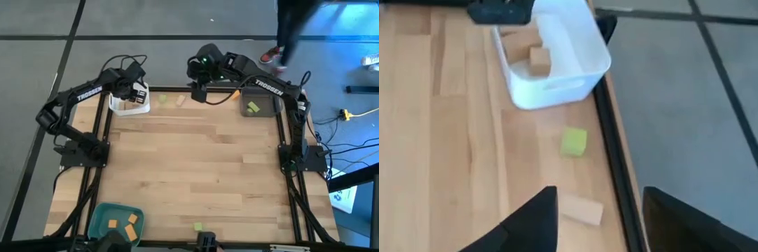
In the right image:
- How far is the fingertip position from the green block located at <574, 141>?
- Something like 11.6 in.
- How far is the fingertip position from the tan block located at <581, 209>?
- Something like 11.1 in.
